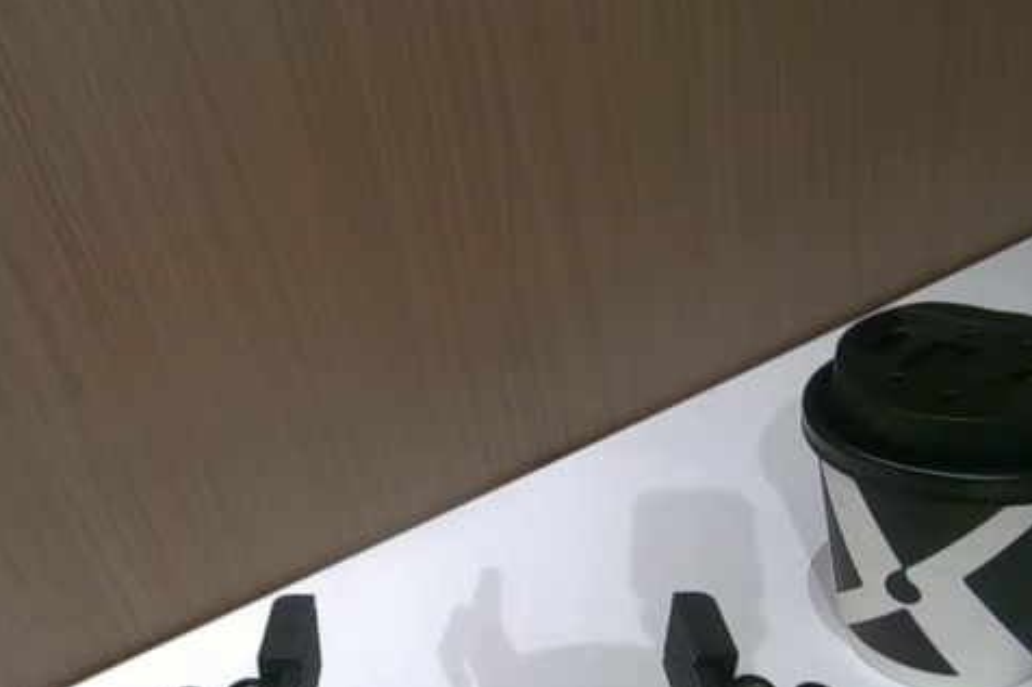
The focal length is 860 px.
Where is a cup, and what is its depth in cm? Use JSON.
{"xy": [961, 508], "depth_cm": 22.2}
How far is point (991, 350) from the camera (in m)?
0.240
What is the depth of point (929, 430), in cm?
22.3
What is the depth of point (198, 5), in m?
0.294
